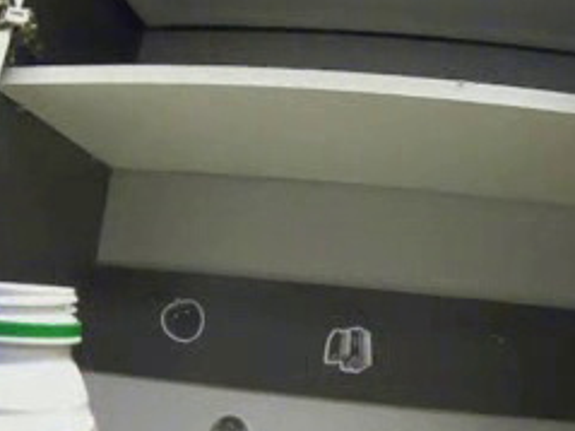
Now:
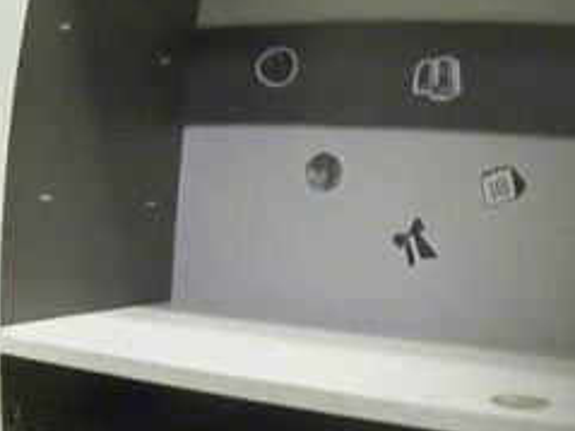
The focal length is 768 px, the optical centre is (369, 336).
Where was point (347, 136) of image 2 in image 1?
[254, 400]
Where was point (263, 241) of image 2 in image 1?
out of view
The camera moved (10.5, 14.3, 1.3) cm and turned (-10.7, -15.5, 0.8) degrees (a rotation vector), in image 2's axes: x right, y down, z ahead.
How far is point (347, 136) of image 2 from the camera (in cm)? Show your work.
In image 1: (254, 400)
Lens distortion: too large to triangulate
Depth ≈ 68.4 cm
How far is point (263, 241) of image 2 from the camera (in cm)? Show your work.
In image 1: out of view, so can't triangulate
Depth ≈ 72.9 cm
